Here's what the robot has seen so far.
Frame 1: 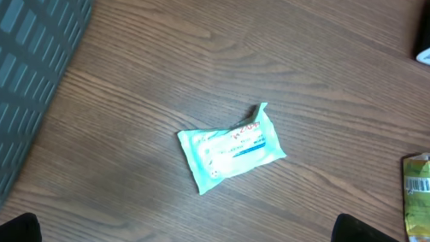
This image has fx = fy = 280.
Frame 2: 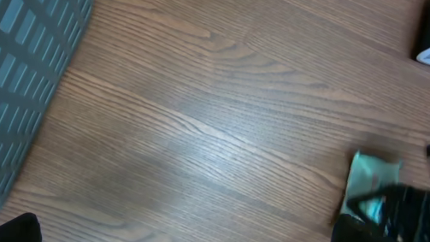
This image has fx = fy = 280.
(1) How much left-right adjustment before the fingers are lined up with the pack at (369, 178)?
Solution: right 26.5 centimetres
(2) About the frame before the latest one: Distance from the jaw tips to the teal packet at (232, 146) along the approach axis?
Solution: around 23.5 centimetres
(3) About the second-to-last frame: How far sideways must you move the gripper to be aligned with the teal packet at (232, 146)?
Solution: right 6.3 centimetres
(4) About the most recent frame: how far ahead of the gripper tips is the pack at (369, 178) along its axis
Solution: around 25.0 centimetres
